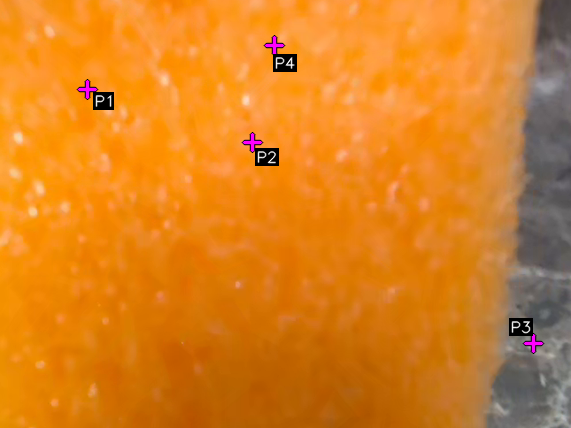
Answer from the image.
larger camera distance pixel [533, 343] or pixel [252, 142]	pixel [533, 343]
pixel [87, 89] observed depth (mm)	62
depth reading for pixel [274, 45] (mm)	65
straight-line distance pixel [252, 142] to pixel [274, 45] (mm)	10
